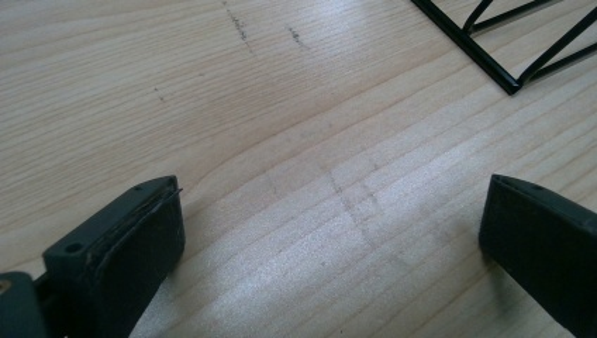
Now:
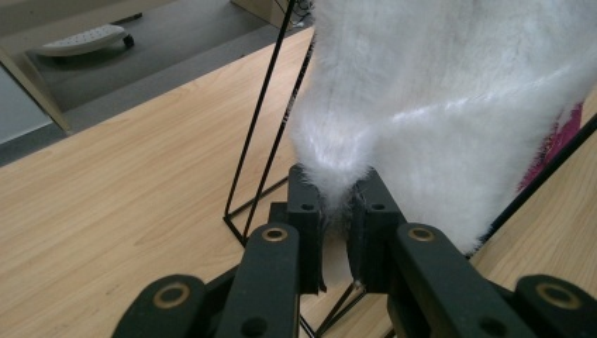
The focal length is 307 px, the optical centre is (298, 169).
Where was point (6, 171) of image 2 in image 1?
out of view
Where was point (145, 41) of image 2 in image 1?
out of view
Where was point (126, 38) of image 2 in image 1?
out of view
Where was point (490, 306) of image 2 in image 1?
on the gripper
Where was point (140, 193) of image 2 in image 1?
out of view
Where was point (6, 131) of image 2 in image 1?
out of view
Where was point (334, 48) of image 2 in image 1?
out of view
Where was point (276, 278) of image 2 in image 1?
on the gripper
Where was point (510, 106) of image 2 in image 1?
out of view
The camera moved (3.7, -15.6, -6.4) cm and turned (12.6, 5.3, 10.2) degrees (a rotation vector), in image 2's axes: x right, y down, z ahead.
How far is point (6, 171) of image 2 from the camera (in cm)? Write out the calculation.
In image 1: out of view, so can't triangulate
Estimated depth ≈ 32.0 cm
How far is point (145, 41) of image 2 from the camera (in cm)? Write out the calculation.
In image 1: out of view, so can't triangulate
Estimated depth ≈ 162.3 cm
